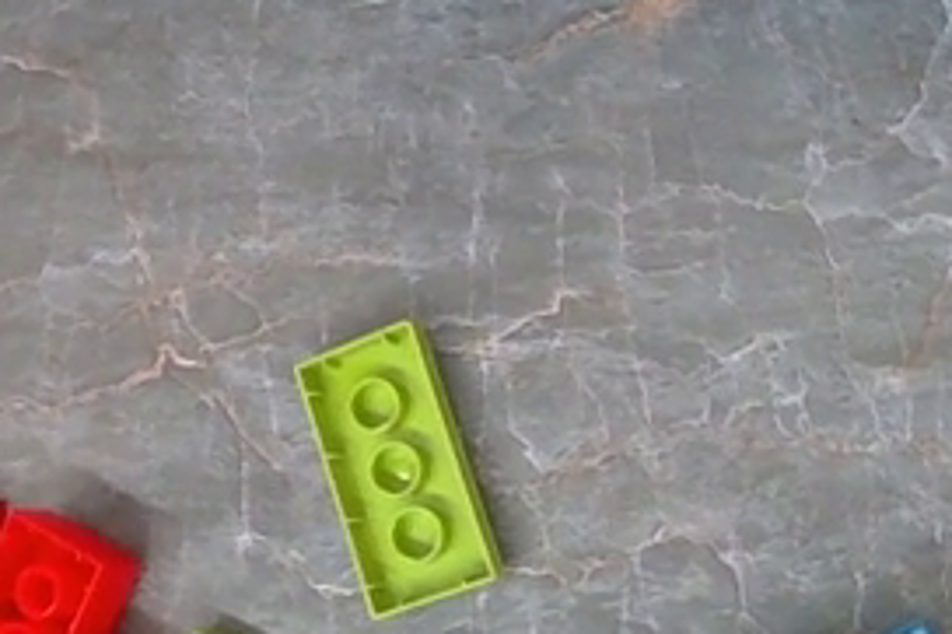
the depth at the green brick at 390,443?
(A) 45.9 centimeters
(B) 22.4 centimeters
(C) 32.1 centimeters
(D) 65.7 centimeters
C
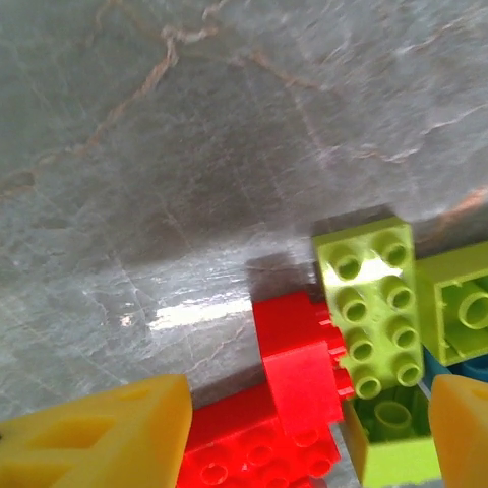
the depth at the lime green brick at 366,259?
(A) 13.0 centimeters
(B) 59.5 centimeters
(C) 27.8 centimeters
A
